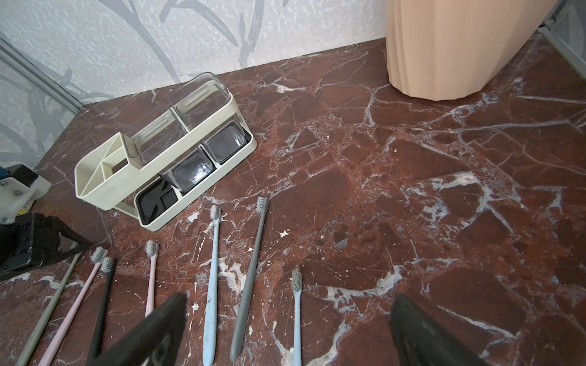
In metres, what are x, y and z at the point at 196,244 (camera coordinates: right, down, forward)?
(-0.135, 0.084, 0.310)

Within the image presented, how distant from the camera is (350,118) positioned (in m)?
0.351

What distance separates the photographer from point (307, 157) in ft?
1.098

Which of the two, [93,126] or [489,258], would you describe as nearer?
[489,258]

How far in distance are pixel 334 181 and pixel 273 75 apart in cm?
30.1

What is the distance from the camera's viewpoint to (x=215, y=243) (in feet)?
0.968

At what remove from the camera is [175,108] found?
30.7 centimetres

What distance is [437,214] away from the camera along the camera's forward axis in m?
0.245

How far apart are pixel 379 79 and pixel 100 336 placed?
1.873 ft

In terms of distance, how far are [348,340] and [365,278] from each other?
0.060 meters

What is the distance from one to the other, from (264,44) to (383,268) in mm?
499

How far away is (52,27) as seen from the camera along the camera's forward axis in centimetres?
49.3

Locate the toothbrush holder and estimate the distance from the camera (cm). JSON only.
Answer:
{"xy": [95, 178], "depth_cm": 26.4}

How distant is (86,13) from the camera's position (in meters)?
0.464

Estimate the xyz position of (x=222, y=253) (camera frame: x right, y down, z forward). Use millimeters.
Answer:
(-89, 91, 292)

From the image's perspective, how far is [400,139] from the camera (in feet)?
1.009

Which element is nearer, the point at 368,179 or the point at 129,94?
the point at 368,179

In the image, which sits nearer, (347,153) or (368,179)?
(368,179)
